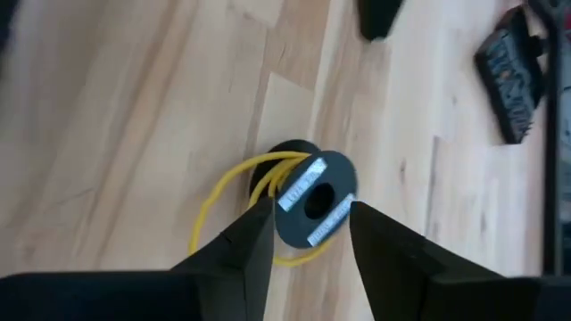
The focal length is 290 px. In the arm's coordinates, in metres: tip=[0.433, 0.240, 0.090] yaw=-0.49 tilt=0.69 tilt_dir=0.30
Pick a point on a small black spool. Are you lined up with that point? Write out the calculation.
Small black spool: at (318, 192)
Where the gripper would land if lowered vertically: (227, 203)
Gap right in the picture ~ 0.047 m
Gap up in the picture ~ 0.008 m
Picture right, in the arm's axes = (cos(yaw), sin(yaw)) = (cos(-0.49), sin(-0.49)) = (0.882, -0.471)
Picture up, in the arm's axes = (-sin(yaw), cos(yaw)) = (0.471, 0.882)
Move = gap right * picture right + gap up * picture up = 0.047 * (0.882, -0.471) + 0.008 * (0.471, 0.882) = (0.045, -0.015) m
Goal = tip + move = (0.433, 0.240) + (0.045, -0.015) = (0.478, 0.225) m
Distance to move = sqrt(0.045**2 + (-0.015)**2) = 0.047 m
Lined up (within 0.02 m)? 0.047 >= 0.02, so no
